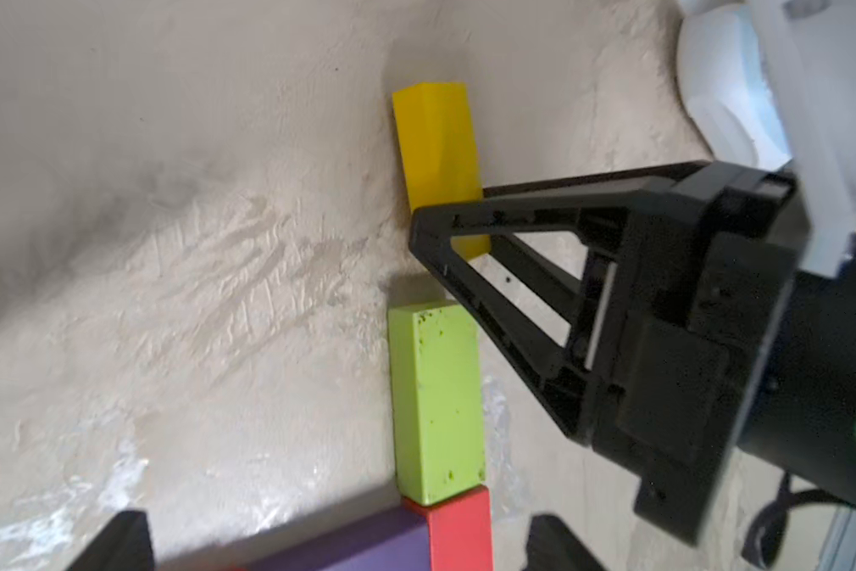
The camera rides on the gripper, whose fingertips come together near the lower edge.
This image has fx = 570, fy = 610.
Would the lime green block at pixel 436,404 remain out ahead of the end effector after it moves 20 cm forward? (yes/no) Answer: No
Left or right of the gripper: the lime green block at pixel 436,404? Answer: Right.
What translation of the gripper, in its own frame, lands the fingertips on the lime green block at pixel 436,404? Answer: 3.1 cm to the right, 5.1 cm down and 8.3 cm forward.
